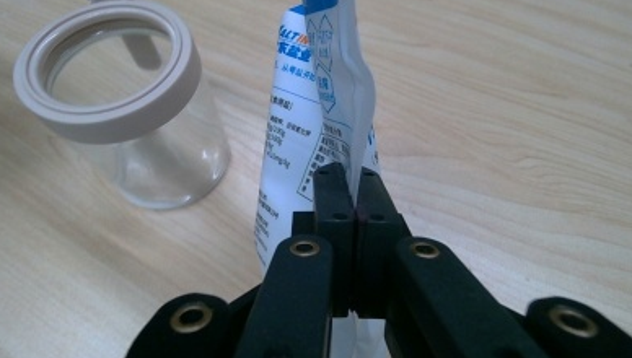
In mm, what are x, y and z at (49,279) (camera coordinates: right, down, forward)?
(-154, 58, 203)

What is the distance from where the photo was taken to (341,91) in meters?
0.10

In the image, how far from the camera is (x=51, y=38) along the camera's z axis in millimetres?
167

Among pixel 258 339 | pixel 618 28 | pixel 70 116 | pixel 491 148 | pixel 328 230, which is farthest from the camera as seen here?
pixel 618 28

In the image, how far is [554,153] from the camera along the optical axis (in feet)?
0.81

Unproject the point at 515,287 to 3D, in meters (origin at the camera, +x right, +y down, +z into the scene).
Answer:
(0.115, 0.063, 0.203)

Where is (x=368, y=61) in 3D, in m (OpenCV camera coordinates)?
(0.043, -0.096, 0.288)

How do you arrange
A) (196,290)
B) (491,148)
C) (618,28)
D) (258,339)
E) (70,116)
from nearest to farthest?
(258,339), (70,116), (196,290), (491,148), (618,28)

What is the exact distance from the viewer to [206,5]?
12.58 inches

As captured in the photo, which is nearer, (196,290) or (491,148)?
(196,290)

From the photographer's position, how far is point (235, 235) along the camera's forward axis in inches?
8.52

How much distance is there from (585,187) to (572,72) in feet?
0.35

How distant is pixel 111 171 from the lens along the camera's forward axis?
0.592ft

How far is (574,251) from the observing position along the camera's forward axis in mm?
214

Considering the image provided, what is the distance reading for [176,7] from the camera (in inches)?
12.55

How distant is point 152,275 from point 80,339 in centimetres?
4.6

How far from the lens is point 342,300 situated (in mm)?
82

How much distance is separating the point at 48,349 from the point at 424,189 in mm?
234

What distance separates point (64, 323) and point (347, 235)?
19.4cm

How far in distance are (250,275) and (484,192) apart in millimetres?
158

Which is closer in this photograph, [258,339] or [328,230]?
[258,339]

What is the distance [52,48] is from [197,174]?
0.09 m

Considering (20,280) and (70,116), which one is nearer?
(70,116)
